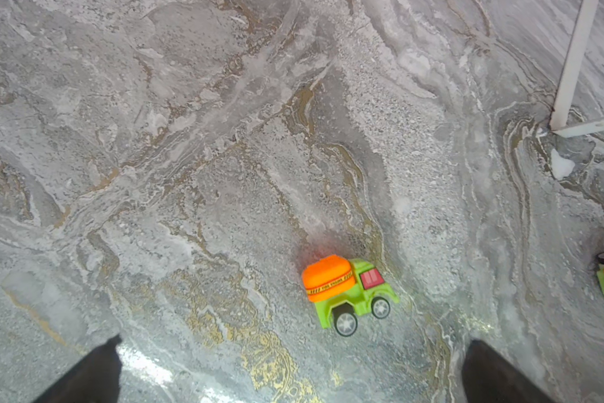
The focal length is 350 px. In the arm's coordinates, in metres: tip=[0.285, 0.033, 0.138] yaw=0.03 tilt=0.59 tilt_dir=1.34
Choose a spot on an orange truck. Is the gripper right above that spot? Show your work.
Orange truck: at (345, 286)
Where the gripper would land: (257, 267)
Gap right in the image ~ 0.049 m
Gap up in the image ~ -0.007 m
Image right, in the arm's axes = (cos(yaw), sin(yaw)) = (cos(0.03), sin(0.03)) = (1.000, 0.030)
Image up, in the arm's axes = (-sin(yaw), cos(yaw)) = (-0.030, 1.000)
Move = gap right * image right + gap up * image up = 0.049 * (1.000, 0.030) + (-0.007) * (-0.030, 1.000) = (0.049, -0.006) m
New position = tip + move = (0.285, 0.033) + (0.049, -0.006) = (0.334, 0.027) m
Distance to move = sqrt(0.049**2 + (-0.006)**2) = 0.049 m
Lined up (within 0.02 m)? 0.049 >= 0.02, so no
